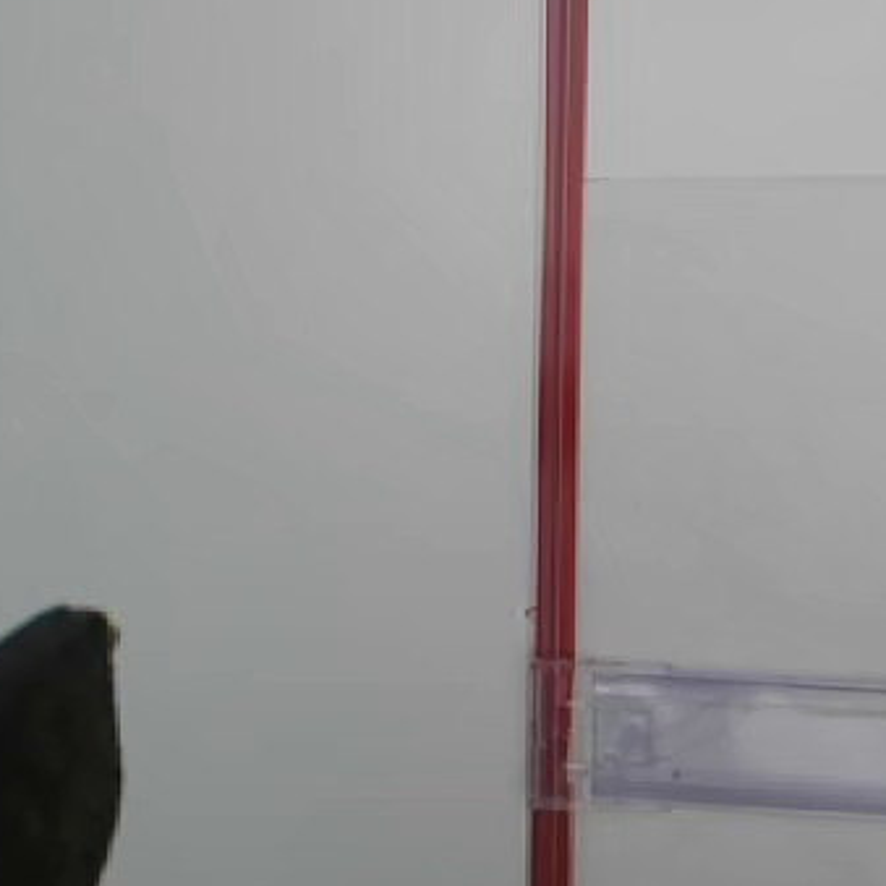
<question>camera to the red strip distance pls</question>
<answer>about 0.334m</answer>
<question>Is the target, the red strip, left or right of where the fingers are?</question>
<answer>right</answer>
